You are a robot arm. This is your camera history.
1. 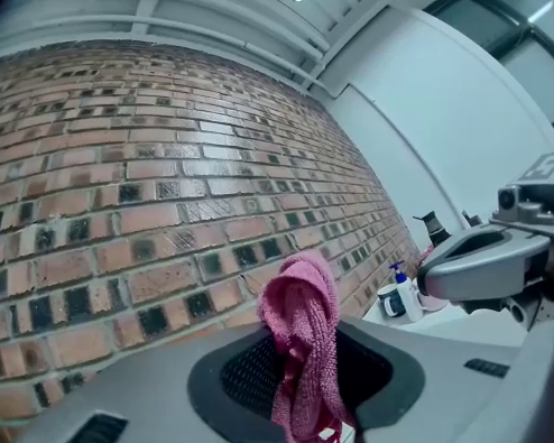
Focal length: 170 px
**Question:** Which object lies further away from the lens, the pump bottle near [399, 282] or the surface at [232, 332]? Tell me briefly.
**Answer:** I think the pump bottle near [399, 282].

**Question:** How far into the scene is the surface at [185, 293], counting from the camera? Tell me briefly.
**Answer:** The camera is 10 inches from the surface at [185, 293].

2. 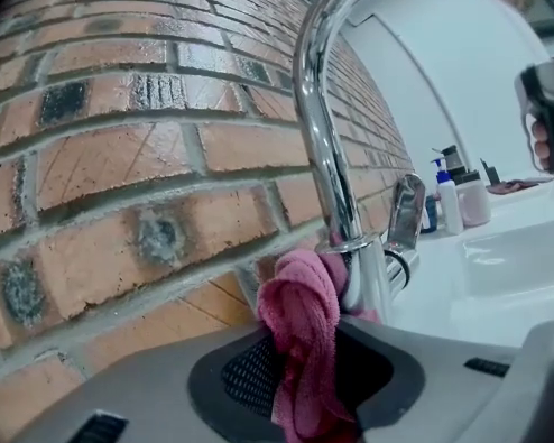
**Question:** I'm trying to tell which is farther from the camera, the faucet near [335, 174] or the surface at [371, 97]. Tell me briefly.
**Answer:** I'd go with the surface at [371, 97].

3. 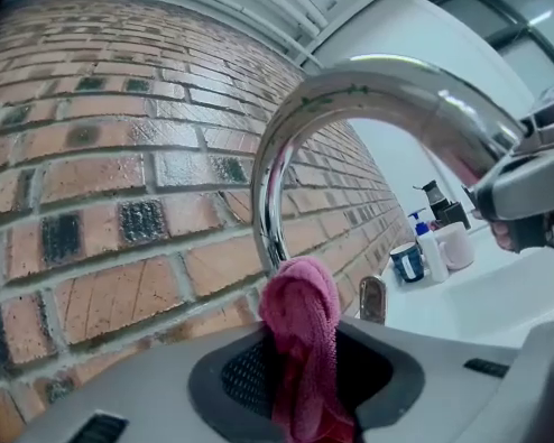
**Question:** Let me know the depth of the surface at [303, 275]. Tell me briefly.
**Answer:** It's 4 inches away.

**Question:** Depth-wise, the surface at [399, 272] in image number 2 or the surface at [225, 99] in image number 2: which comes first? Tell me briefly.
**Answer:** The surface at [399, 272] in image number 2 is closer.

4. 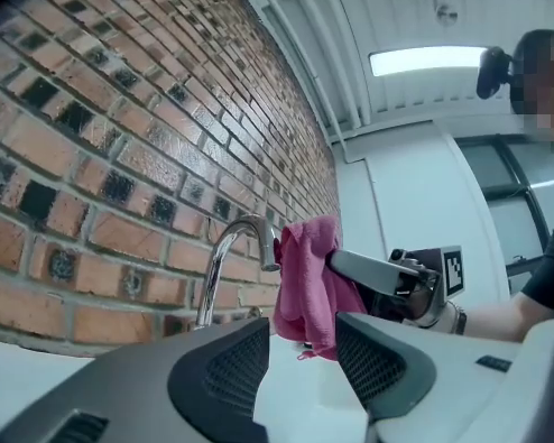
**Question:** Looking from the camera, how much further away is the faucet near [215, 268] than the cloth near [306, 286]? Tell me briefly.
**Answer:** 4 inches, approximately.

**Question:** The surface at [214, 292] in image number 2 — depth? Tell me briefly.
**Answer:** 4 inches from the camera.

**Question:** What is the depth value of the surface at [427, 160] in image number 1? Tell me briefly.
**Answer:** Close to 37 inches.

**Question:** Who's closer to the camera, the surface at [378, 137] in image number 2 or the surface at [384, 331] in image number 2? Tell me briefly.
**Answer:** The surface at [384, 331] in image number 2 is the nearer one.

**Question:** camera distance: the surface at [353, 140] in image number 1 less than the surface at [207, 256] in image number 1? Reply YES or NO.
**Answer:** NO

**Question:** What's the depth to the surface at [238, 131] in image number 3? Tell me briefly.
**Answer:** Somewhere near 12 inches.

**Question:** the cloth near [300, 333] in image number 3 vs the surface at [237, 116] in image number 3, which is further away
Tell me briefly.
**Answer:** The more distant is the surface at [237, 116] in image number 3.

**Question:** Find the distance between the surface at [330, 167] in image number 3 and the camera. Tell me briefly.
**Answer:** I'd estimate 19 inches.

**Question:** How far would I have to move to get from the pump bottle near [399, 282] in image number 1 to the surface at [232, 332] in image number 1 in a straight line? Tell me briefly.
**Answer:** Best guess: 19 inches.

